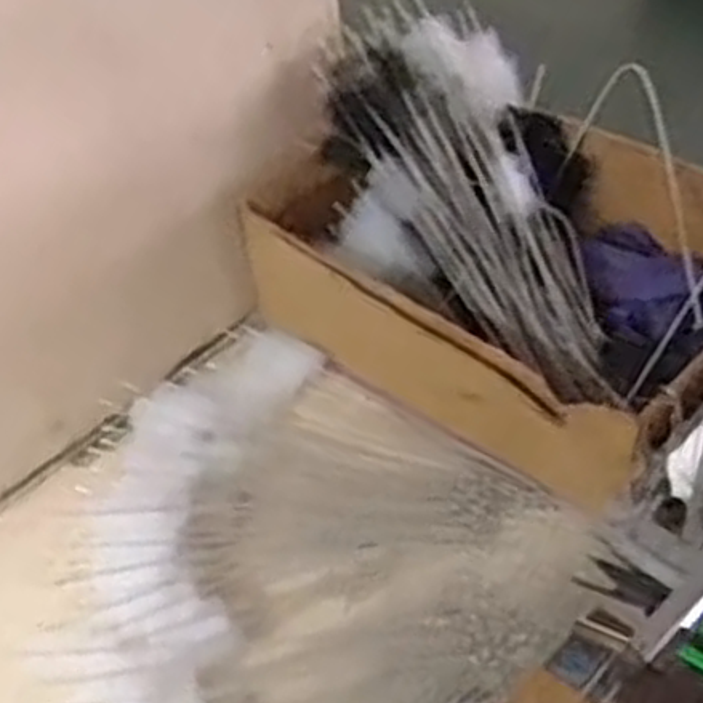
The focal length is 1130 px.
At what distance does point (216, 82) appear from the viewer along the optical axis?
0.652 m

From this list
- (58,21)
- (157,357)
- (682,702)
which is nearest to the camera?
(682,702)

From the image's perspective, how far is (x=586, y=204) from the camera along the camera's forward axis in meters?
0.746

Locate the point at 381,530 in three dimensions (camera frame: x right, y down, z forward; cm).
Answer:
(1.7, 10.0, 62.3)

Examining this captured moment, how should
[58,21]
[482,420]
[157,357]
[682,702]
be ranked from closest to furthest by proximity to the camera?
[682,702], [58,21], [482,420], [157,357]

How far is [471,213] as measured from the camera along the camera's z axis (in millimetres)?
671

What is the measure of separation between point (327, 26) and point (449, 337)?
22.4 cm

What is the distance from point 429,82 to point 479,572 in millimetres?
293

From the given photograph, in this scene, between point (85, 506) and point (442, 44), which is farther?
point (442, 44)

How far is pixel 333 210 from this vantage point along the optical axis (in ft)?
2.385

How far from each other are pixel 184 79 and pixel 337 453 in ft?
0.743

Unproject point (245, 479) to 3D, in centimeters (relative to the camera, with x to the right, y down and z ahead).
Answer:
(-6.0, 7.3, 63.8)

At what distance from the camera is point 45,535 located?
1.979 feet

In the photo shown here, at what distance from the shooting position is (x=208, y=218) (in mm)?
678

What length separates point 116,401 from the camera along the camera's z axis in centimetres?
67.6

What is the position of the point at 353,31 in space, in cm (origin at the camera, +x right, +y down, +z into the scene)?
(0.1, -19.5, 71.3)

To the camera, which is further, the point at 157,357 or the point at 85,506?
the point at 157,357

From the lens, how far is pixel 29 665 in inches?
21.23

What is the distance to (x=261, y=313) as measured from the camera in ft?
2.350

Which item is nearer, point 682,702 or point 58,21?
point 682,702

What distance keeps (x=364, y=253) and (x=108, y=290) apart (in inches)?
6.34

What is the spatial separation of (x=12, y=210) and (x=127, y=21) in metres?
0.113
